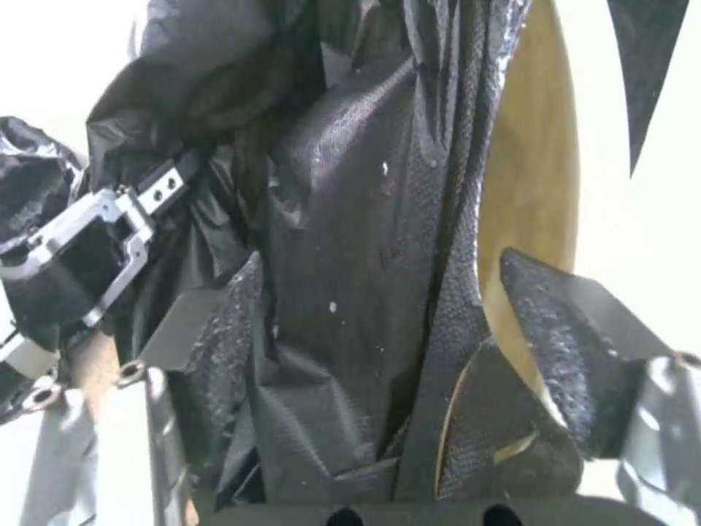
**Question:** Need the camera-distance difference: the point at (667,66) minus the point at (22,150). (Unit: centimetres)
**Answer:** -63.0

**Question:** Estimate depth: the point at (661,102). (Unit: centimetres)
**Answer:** 29.1

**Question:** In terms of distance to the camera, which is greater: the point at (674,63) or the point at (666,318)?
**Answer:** point at (666,318)

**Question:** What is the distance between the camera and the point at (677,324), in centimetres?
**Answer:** 35.8

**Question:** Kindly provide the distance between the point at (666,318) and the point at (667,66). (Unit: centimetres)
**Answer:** 19.4

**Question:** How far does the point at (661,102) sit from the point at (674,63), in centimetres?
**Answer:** 2.4

